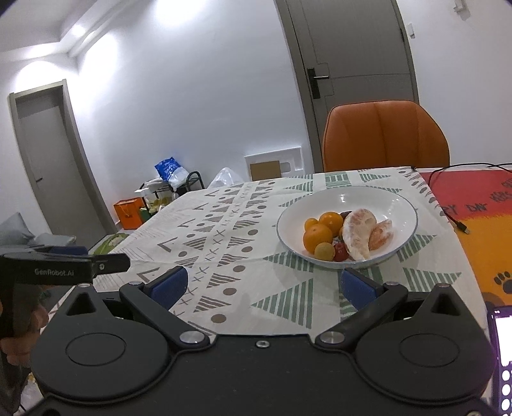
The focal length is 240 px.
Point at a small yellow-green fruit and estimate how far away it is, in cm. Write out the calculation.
Position in the image: (324, 251)
Opposite edges: (314, 249), (334, 253)
Span in the image = √((334 - 314)² + (253 - 249)²) = 20 px
Physical span ≈ 2.5 cm
Distance = focal length × physical span / span in the image = 240 × 2.5 / 20 = 30.0 cm
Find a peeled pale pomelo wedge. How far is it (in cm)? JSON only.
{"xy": [358, 232], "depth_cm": 28.8}
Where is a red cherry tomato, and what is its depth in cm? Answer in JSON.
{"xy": [340, 251], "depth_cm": 28.1}
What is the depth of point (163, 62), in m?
1.647
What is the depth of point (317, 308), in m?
0.243
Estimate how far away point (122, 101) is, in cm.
190.8
